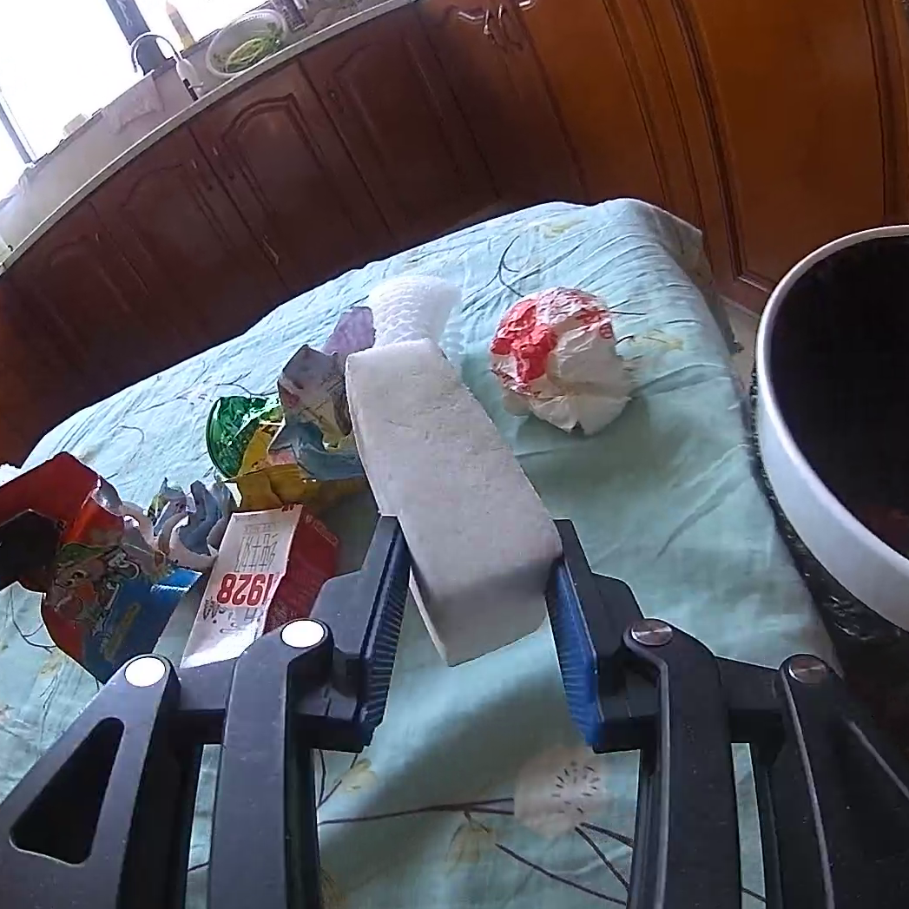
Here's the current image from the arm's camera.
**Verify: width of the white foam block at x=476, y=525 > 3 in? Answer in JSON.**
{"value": false}

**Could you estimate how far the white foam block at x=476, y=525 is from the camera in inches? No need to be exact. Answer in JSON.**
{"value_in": 4}

